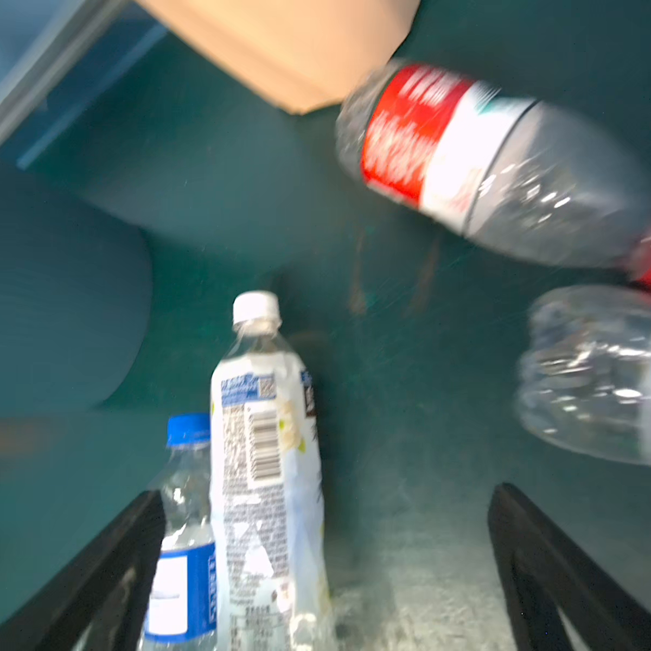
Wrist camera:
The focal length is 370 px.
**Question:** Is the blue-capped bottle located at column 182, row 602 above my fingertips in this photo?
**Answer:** No.

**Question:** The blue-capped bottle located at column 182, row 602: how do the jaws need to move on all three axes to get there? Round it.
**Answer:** It's 0.07 m to the left, 0.15 m down and 0.05 m forward.

